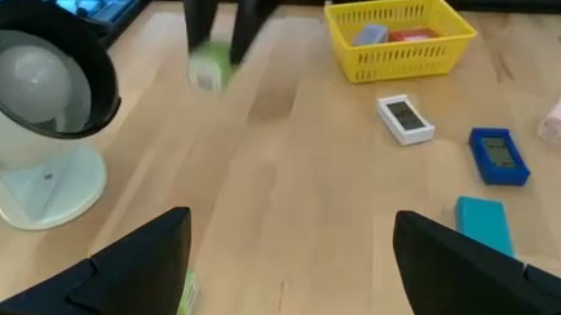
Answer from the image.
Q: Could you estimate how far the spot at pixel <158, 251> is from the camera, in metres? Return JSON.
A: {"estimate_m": 0.08}
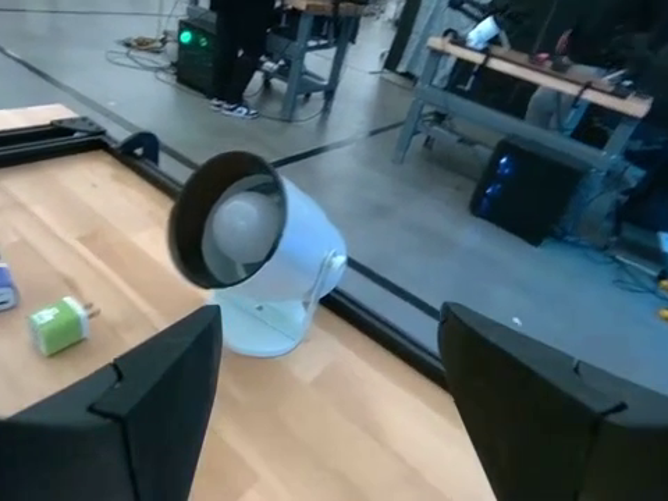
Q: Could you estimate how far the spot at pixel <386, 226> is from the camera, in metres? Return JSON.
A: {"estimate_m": 2.52}
